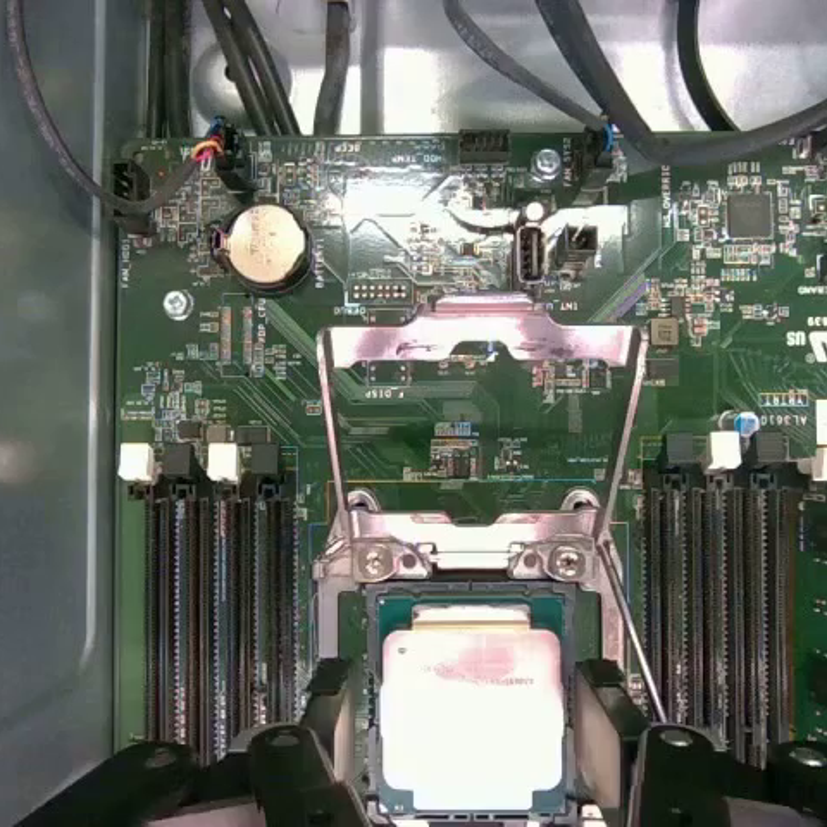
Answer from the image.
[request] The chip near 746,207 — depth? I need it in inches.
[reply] Approximately 6.8in.
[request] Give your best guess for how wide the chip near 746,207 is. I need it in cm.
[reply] Approximately 1.1cm.
